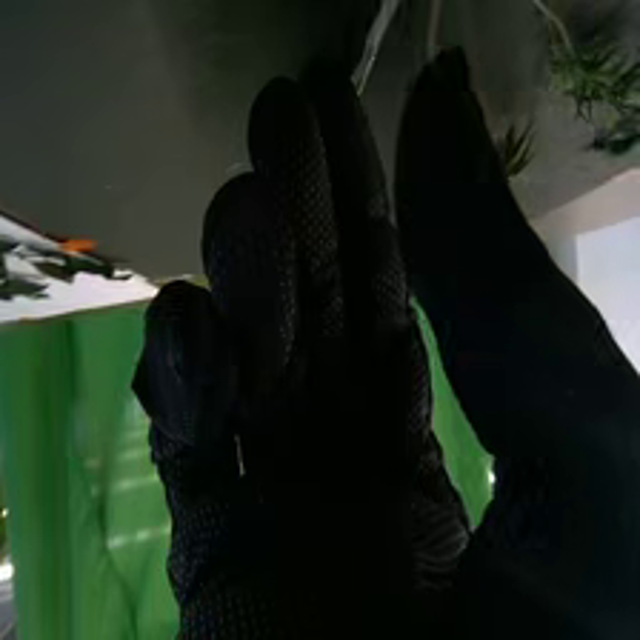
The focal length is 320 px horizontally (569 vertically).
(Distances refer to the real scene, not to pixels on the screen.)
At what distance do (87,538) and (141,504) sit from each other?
20.0cm

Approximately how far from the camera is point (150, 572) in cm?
128.2

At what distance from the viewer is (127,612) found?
1.260 m

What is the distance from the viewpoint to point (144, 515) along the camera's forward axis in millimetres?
1283

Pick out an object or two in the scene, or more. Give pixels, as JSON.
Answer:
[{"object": "pale stem", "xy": [378, 41]}]

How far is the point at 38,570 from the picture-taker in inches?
46.42

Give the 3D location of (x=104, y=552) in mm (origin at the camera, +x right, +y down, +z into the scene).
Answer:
(-855, 518, 1250)

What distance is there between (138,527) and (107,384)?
13.53 inches

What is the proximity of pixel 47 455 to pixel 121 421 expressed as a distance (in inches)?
9.88

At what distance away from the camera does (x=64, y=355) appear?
48.37 inches

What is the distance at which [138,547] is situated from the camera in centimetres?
127.8

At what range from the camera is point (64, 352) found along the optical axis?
1.229m

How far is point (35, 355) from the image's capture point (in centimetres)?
119.5

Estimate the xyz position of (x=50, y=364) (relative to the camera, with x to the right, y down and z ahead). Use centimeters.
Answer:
(-103.3, 10.0, 121.0)

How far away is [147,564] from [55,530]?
0.328m
